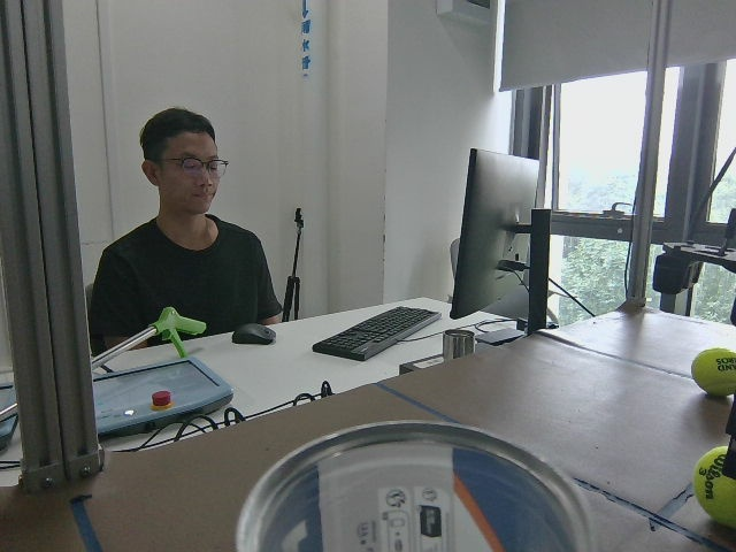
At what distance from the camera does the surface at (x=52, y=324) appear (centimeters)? Roughly 48.0 centimeters.
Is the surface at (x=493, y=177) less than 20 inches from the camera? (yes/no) No.
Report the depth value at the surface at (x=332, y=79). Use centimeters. Roughly 254.4 centimeters.
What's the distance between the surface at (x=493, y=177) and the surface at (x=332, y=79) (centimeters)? Roughly 172.4 centimeters.
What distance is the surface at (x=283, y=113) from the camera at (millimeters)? Roughly 2752 millimeters.
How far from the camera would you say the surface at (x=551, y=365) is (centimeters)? Roughly 86.5 centimeters.
